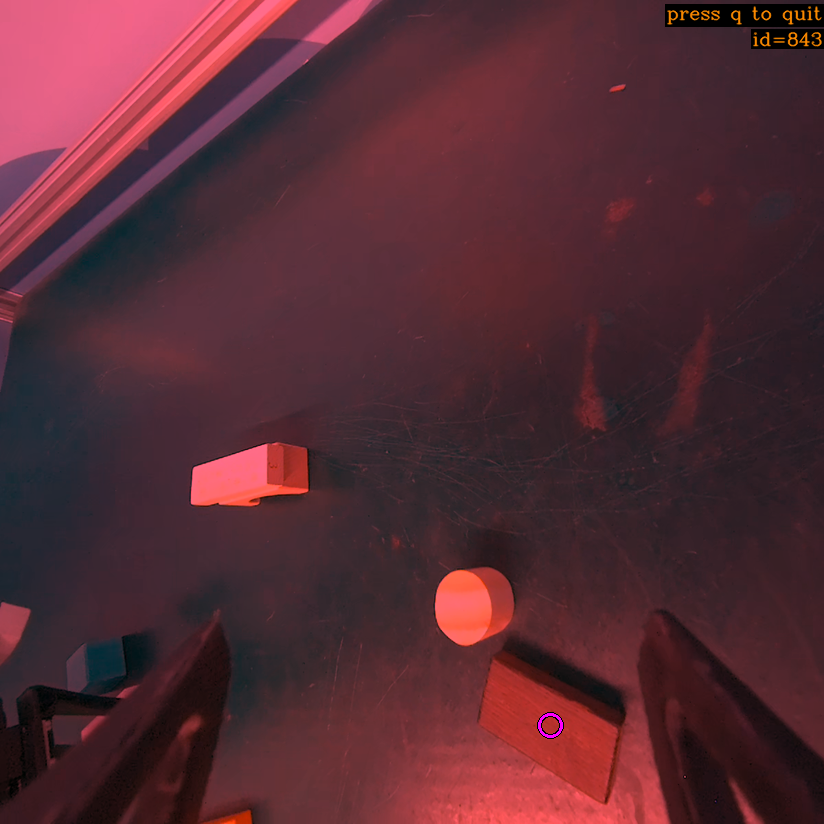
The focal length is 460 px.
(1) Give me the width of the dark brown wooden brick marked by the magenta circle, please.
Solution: approx. 0.035 m
